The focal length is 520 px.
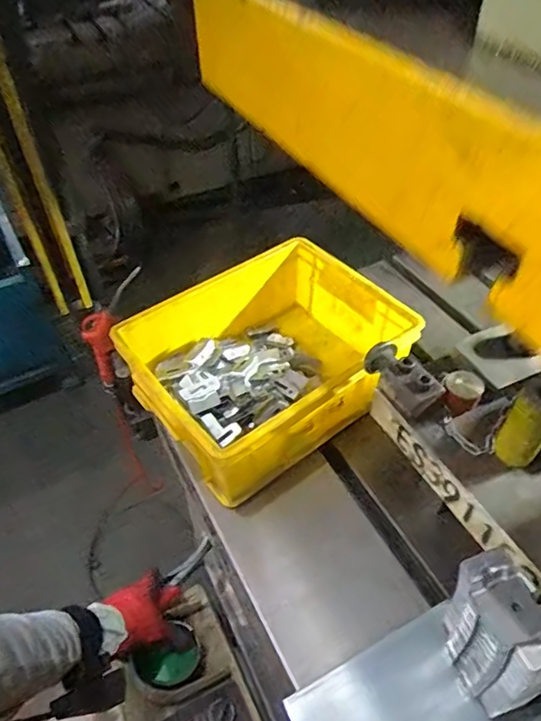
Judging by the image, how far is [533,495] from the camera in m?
0.513

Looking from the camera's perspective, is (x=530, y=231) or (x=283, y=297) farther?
(x=283, y=297)

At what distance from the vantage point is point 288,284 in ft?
2.909

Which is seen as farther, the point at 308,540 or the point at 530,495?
the point at 308,540

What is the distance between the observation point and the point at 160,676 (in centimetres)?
61.1

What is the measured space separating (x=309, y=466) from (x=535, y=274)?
0.496 metres

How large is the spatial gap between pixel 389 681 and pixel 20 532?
170.8 centimetres

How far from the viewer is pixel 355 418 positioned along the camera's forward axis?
724 mm

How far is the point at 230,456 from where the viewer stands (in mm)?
561

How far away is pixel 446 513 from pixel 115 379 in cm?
54.8

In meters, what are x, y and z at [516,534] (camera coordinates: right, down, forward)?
(0.228, 0.161, 0.483)

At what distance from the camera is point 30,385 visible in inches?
80.35

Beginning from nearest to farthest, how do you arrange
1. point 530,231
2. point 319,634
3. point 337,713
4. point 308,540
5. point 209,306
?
point 530,231
point 337,713
point 319,634
point 308,540
point 209,306

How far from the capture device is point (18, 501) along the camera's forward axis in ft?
6.258

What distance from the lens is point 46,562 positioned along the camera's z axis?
1838 millimetres

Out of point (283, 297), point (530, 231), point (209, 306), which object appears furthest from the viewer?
point (283, 297)

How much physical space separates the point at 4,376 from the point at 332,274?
5.419ft

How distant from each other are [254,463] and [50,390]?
5.518 feet

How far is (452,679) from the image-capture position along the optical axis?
20.68 inches

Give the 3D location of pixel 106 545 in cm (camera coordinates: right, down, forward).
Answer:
(-57.1, 64.4, 181.3)

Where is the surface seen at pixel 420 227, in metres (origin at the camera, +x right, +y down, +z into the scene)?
(0.079, -0.070, 0.275)

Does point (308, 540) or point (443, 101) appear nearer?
point (443, 101)

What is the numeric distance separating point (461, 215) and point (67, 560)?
1.938m
